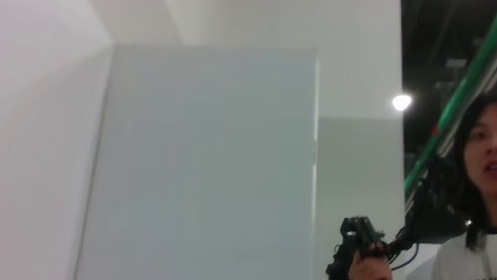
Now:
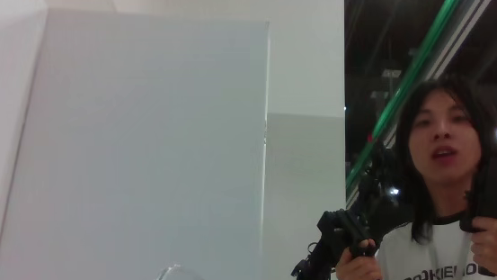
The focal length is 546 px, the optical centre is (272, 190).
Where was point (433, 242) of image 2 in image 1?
[486, 251]
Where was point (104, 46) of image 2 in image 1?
[165, 77]
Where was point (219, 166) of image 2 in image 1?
[271, 185]
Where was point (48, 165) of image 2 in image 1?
[118, 189]
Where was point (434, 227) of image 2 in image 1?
[488, 236]
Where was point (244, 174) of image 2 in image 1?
[294, 192]
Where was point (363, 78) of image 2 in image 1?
[426, 69]
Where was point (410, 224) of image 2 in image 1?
[465, 232]
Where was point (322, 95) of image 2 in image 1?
[378, 97]
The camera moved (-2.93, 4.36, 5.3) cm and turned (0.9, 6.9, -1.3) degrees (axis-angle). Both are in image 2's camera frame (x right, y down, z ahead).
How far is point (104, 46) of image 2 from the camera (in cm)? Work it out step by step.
In image 1: (165, 77)
Lens distortion: small
With the camera's turn undone = (165, 77) rotated by (-0.9, -6.9, 1.3) degrees = (98, 79)
Shift in y = 79 - 46 = 33 px
Pixels from centre = 79 - 190 = -111 px
Depth = (focal length * move down - pixels from centre * move ahead) / shift = (546 * 4.36 - (-111) * 5.3) / 33 = (2380.56 - (-588.3)) / 33 = 2968.86 / 33 = 90.0 cm
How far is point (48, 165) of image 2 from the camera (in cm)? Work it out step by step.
In image 1: (118, 189)
Lens distortion: small
With the camera's turn undone = (118, 189) rotated by (-0.9, -6.9, 1.3) degrees = (44, 193)
Shift in y = 193 - 165 = 28 px
Pixels from centre = 193 - 190 = 3 px
Depth = (focal length * move down - pixels from centre * move ahead) / shift = (546 * 4.36 - 3 * 5.3) / 28 = (2380.56 - 15.9) / 28 = 2364.66 / 28 = 84.5 cm
